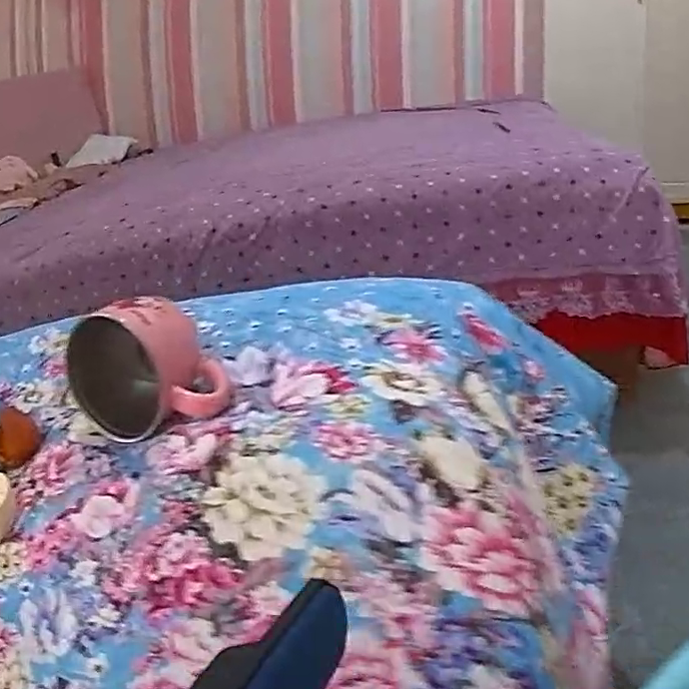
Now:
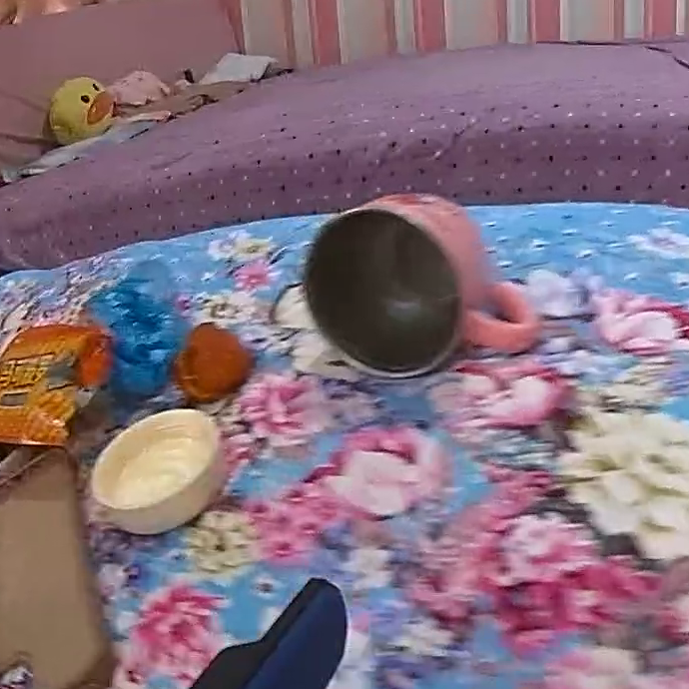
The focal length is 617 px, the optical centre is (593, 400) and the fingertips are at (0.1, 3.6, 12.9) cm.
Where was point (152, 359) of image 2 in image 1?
out of view
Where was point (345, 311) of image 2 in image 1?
[93, 394]
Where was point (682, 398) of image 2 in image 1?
[301, 441]
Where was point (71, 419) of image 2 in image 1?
out of view
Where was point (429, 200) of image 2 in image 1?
[145, 302]
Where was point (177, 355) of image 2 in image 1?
out of view
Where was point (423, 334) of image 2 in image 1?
[137, 408]
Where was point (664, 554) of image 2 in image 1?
[253, 557]
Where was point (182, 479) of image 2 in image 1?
out of view
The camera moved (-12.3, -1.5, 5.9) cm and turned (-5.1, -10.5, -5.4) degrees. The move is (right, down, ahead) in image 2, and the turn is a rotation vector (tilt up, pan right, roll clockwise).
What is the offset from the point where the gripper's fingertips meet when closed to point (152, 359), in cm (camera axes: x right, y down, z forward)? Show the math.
In image 1: out of view, so can't triangulate
Depth: about 22.9 cm
Right of the camera: about -20.2 cm
Down from the camera: about -1.8 cm
Offset = (right, down, depth) - fingertips = (-20.2, -1.8, 22.9) - (0.1, 3.6, 12.9) = (-20.3, -5.4, 10.0) cm
Between the fingers? no
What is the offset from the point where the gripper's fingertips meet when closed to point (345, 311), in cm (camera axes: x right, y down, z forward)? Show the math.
In image 1: (93, 394)
Lens distortion: too large to triangulate
Depth: about 26.9 cm
Right of the camera: about -11.5 cm
Down from the camera: about -4.2 cm
Offset = (right, down, depth) - fingertips = (-11.5, -4.2, 26.9) - (0.1, 3.6, 12.9) = (-11.6, -7.8, 14.0) cm
Between the fingers? no
